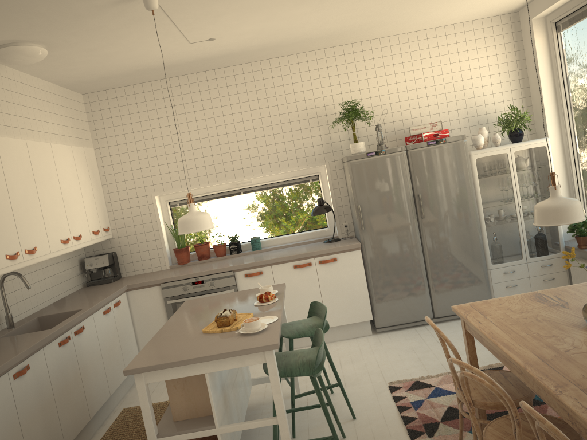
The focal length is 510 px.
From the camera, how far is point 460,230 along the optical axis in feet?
15.9

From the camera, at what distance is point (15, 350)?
308 centimetres

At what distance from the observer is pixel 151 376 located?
102 inches

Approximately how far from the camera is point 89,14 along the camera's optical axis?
3208mm

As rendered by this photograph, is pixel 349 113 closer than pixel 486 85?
Yes

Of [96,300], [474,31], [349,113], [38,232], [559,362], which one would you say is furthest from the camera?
[474,31]

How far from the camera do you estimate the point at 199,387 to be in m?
2.73

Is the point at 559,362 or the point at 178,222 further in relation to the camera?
the point at 178,222

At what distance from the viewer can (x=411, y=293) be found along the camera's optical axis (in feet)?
16.1

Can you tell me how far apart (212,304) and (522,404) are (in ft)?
7.95

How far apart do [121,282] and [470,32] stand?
437cm

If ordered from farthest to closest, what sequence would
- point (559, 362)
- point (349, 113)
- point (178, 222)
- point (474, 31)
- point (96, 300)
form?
1. point (474, 31)
2. point (349, 113)
3. point (96, 300)
4. point (178, 222)
5. point (559, 362)

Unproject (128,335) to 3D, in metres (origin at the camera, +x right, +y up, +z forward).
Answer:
(-1.55, -1.12, 4.77)

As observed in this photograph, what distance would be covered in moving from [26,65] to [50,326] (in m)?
2.08

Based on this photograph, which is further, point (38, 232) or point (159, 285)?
point (159, 285)

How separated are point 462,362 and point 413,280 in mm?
2939

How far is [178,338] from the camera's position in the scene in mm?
2938

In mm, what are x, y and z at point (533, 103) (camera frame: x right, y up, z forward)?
(2468, 1162, 5229)

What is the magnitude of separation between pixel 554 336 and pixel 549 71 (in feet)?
11.9

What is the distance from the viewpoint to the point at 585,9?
4376 mm

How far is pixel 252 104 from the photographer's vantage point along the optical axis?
529cm

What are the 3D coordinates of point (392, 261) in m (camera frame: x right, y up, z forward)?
(0.95, -0.43, 4.88)

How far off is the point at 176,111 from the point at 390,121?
2.24 m
